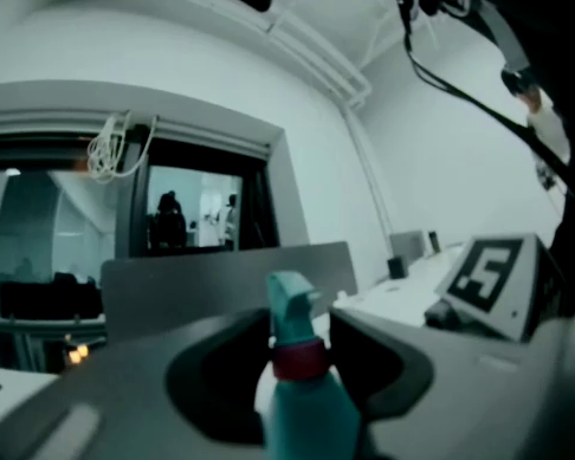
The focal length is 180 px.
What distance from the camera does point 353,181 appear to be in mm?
1414

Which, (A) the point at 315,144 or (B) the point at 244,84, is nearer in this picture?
(B) the point at 244,84

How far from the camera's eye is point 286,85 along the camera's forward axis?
4.166 ft

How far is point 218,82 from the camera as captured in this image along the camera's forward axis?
79.9cm

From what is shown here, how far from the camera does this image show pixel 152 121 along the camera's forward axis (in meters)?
0.71

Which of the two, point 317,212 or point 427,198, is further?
point 427,198

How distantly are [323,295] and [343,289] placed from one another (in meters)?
0.11

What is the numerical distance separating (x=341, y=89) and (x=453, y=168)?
1592mm

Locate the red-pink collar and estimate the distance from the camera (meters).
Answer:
(298, 358), 0.080 meters

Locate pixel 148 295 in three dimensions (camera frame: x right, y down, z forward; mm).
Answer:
(-298, 141, 321)

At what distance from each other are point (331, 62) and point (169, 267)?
8.123ft

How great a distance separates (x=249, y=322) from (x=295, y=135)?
1.19m

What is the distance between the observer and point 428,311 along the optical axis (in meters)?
0.11

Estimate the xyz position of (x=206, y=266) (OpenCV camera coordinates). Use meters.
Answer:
(-0.193, 0.088, 0.404)

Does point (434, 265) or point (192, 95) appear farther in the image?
point (434, 265)

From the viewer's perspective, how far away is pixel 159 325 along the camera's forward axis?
31.6 cm

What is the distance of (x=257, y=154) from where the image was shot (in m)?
1.09

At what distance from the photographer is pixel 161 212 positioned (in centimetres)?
102.4
